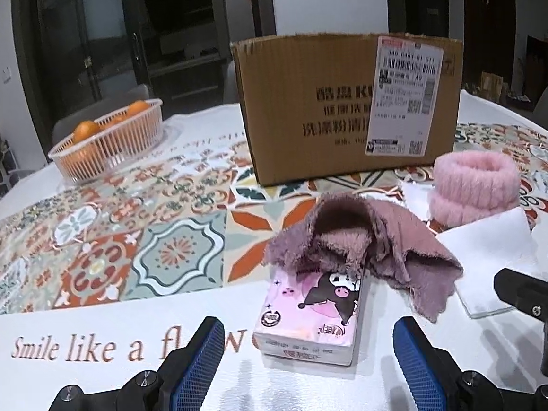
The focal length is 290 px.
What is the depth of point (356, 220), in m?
0.17
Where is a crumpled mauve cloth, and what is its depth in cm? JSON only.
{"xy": [383, 246], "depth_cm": 18.4}
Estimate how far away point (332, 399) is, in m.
0.14
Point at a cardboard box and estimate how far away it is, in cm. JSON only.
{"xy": [345, 109], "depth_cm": 25.5}
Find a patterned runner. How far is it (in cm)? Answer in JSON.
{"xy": [122, 246], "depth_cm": 25.0}
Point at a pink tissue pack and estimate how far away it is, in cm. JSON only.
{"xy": [312, 316], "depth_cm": 14.6}
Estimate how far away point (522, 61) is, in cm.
183.1
